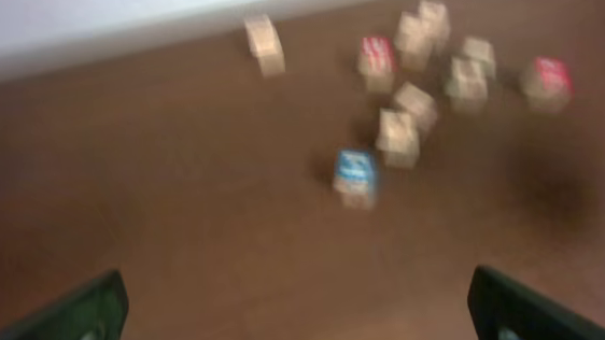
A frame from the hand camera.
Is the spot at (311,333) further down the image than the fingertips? Yes
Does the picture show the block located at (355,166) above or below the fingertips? Above
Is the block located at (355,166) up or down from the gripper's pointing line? Down
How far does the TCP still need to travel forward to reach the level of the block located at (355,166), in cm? 22.8 cm
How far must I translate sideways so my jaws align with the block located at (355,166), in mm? Right: 53 mm
